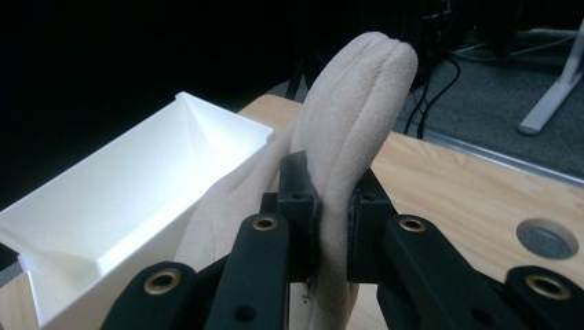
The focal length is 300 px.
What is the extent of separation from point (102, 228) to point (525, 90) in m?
1.702

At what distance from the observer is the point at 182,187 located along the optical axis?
19.45 inches

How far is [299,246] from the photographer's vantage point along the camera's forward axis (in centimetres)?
8.2

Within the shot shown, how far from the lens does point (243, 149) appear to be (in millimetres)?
411

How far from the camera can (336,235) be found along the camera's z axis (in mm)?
85

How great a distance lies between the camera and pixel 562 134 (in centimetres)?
115.0

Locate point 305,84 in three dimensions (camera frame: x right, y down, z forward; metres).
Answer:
(0.076, -0.446, 1.666)

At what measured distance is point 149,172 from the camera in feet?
1.471

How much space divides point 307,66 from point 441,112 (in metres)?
0.692

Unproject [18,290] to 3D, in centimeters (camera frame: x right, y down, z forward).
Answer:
(-38.6, 17.9, 42.2)

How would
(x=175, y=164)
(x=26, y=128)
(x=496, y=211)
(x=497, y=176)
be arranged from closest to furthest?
(x=496, y=211) < (x=497, y=176) < (x=175, y=164) < (x=26, y=128)

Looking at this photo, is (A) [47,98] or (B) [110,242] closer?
(B) [110,242]

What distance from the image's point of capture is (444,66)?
1.666 metres

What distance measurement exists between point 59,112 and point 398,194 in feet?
2.666

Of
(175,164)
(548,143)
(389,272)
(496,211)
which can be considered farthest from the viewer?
(548,143)

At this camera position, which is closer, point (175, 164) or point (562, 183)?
point (562, 183)

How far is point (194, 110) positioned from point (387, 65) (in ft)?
1.368

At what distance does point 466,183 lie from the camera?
381 mm

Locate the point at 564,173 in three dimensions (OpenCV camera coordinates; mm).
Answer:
(948, 32, 1034)

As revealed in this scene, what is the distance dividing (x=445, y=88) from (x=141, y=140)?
151.9cm

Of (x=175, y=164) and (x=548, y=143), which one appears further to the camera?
(x=548, y=143)

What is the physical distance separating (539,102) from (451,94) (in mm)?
351

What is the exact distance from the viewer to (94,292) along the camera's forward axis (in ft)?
0.770
